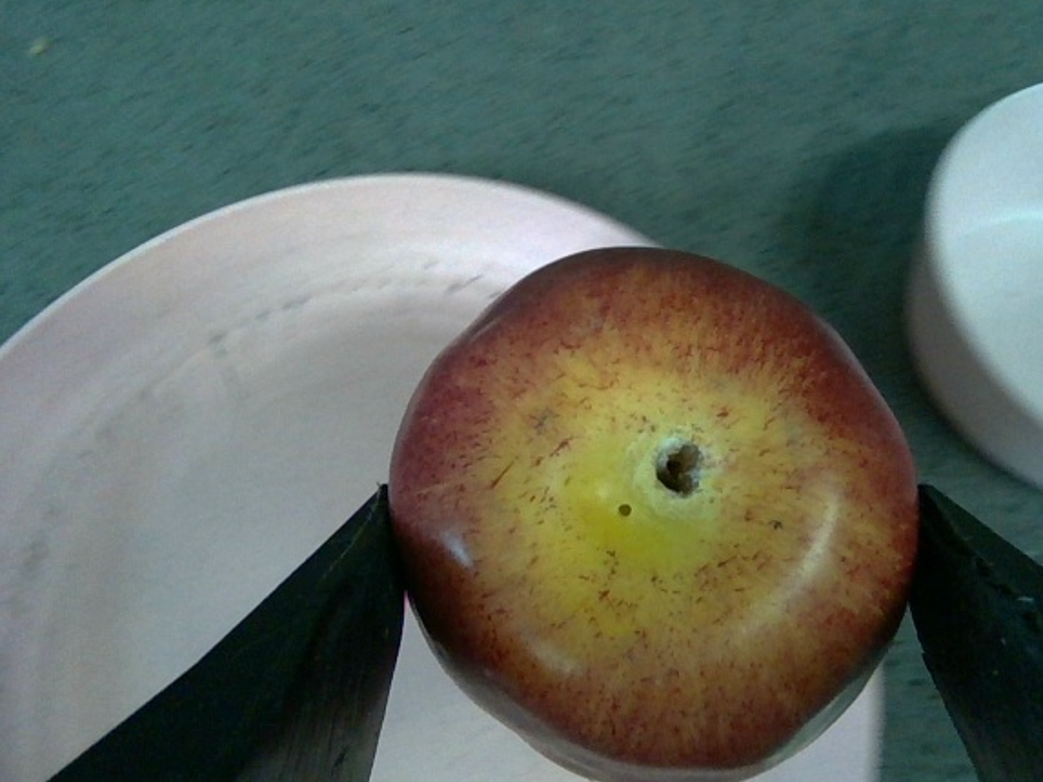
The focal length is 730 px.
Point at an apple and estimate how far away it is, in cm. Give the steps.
Position in the image: (652, 497)
Endpoints: (467, 329), (843, 705)
Apparent span = √((843 - 467)² + (705 - 329)²) = 532 px
Real span ≈ 6.5 cm
Distance = focal length · real span / apparent span = 730 · 6.5 / 532 = 8.9 cm
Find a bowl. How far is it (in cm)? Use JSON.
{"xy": [1038, 279], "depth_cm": 22.1}
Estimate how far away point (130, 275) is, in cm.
19.2
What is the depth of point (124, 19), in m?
0.279
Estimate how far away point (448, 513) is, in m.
0.086
